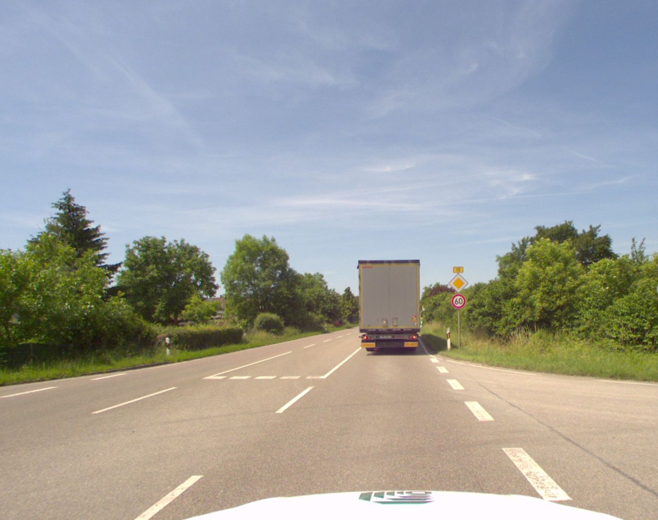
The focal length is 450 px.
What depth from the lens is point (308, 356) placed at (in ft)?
60.8

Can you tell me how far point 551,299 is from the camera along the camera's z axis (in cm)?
1957

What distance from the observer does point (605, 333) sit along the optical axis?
16.8m

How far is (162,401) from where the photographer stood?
9050 millimetres

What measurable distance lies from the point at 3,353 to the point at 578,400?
17.4m

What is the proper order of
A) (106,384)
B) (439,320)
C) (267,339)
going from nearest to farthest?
(106,384) < (267,339) < (439,320)

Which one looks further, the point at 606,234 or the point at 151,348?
the point at 606,234

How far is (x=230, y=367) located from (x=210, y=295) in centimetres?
5882

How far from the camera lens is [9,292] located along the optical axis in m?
16.4

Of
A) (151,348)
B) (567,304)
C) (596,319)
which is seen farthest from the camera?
(151,348)

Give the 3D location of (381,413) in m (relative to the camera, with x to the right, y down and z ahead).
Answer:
(0.87, 2.45, 6.98)

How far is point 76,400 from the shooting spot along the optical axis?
9.63 metres

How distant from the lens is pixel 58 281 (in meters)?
18.5

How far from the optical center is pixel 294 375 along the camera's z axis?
12.4 metres

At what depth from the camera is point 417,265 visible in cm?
1804

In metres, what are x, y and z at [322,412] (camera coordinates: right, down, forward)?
(-0.09, 2.52, 7.30)

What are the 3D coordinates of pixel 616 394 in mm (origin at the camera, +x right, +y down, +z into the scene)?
(5423, 2470, 7565)

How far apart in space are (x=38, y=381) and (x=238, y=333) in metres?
20.3

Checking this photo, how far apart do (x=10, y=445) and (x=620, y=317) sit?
59.0ft

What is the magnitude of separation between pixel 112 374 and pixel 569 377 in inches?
560

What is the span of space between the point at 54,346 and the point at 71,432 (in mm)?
13199

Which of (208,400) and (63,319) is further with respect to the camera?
(63,319)

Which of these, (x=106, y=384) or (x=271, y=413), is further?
(x=106, y=384)
